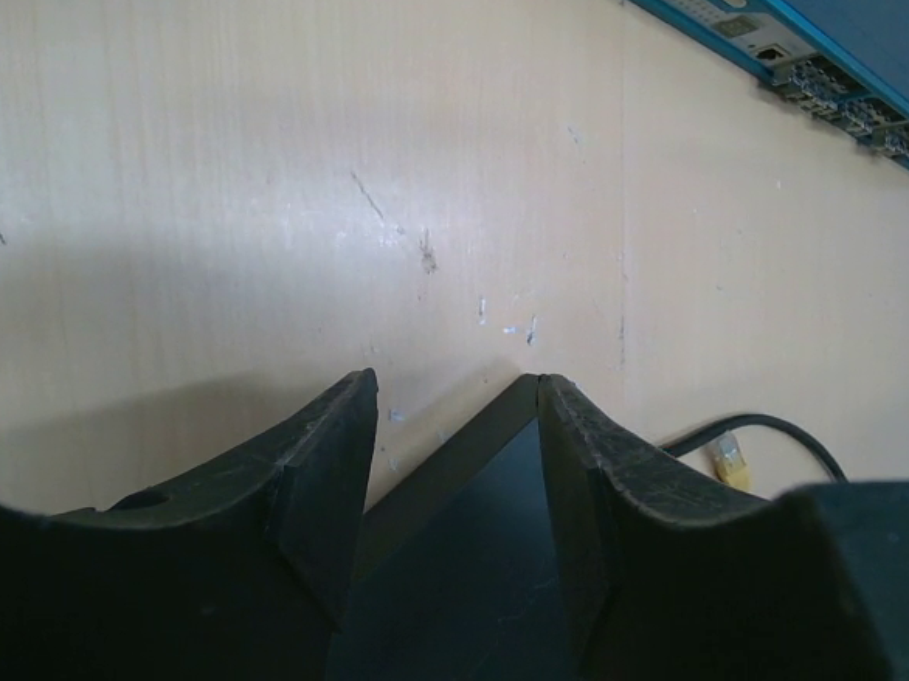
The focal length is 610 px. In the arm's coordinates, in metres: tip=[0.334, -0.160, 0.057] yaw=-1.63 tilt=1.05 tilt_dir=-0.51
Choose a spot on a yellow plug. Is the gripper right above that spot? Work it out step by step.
Yellow plug: pixel (729, 463)
Where the gripper would land: (369, 371)
Gap right in the image ≈ 0.208 m
Gap up in the image ≈ -0.059 m
Image right, in the arm's axes = (cos(yaw), sin(yaw)) = (cos(-1.63), sin(-1.63)) = (-0.059, -0.998)
Image up, in the arm's axes = (-sin(yaw), cos(yaw)) = (0.998, -0.059)
Move = gap right × image right + gap up × image up = 0.208 × (-0.059, -0.998) + (-0.059) × (0.998, -0.059) = (-0.071, -0.204) m
Target = tip + move = (0.334, -0.160) + (-0.071, -0.204) = (0.263, -0.364) m
Length of the move = √((-0.071)² + (-0.204)²) = 0.216 m
Lined up (within 0.02 m)? 0.216 ≥ 0.02, so no
